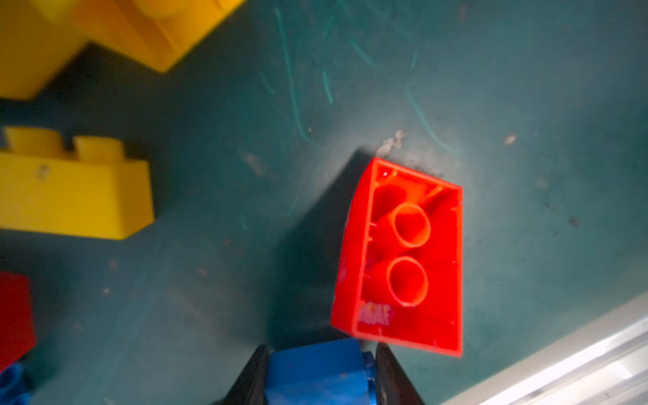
Measure the straight-line distance from the point at (336, 89) to the blue brick at (316, 375). Roughly is fine. Tell me briefly.

That's roughly 9cm.

Is the gap between the camera and the point at (365, 118) smaller than 20cm? (yes/no)

yes

Please tell me the depth of the blue brick at (316, 375) as seen from the camera. Roughly is fine. Tell me briefly.

I'd estimate 8cm.

